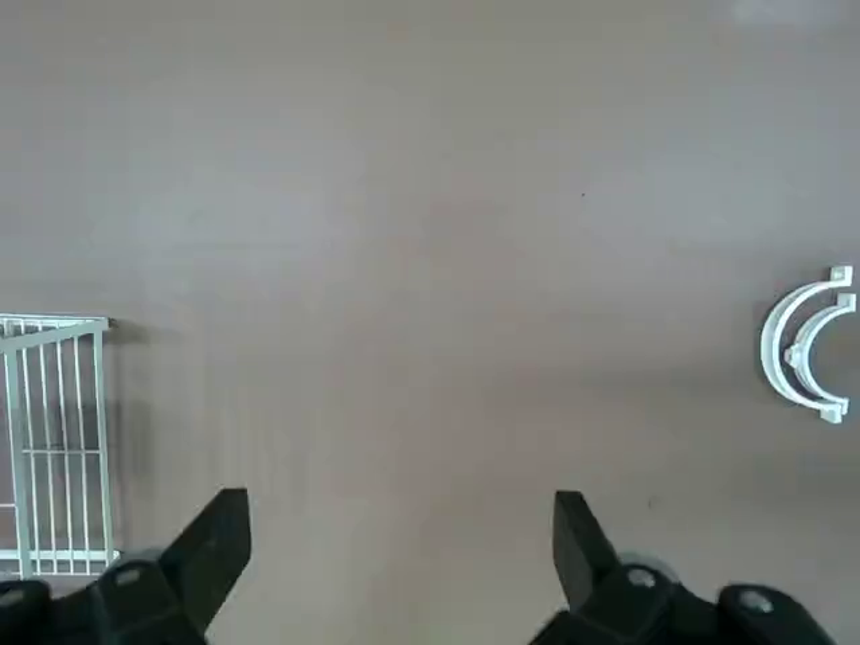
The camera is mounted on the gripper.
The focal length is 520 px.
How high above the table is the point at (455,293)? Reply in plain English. Measured up from the table, the point at (455,293) is at 0 millimetres.
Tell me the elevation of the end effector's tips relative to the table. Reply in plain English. The tool tip's height over the table is 471 millimetres.
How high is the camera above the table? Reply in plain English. The lens's height over the table is 621 millimetres.
